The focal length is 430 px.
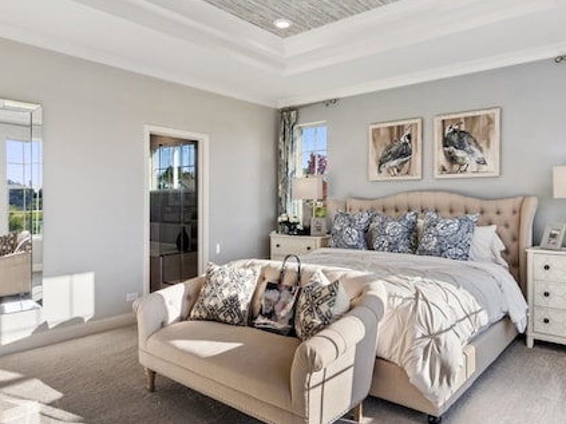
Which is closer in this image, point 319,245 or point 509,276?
point 509,276

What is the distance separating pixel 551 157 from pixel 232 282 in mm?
3093

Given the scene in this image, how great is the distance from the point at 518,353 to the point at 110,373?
3.15 metres

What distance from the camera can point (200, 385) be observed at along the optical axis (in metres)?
2.52

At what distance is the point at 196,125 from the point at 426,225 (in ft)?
9.21

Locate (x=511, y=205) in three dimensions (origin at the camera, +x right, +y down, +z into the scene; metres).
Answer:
(2.16, -0.06, 3.91)

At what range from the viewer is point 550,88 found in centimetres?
379

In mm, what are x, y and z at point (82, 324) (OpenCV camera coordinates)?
(-1852, 1048, 4240)

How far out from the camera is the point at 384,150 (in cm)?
498

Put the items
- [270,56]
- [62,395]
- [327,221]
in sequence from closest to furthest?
[62,395] < [270,56] < [327,221]

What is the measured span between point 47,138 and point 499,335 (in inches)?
160

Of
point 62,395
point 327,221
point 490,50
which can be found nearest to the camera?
point 62,395

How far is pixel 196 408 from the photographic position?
8.78 ft

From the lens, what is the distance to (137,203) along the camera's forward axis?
15.1 ft

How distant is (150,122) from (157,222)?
1728 mm

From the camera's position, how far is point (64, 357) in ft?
12.0

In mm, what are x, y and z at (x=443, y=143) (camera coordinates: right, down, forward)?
(1722, -730, 4494)

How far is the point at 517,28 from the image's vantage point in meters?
3.36

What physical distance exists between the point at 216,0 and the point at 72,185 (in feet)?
6.81

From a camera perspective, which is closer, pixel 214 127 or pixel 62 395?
pixel 62 395

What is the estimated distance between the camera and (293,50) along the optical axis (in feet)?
14.7

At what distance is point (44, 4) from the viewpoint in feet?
10.7

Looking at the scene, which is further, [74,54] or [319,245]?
[319,245]
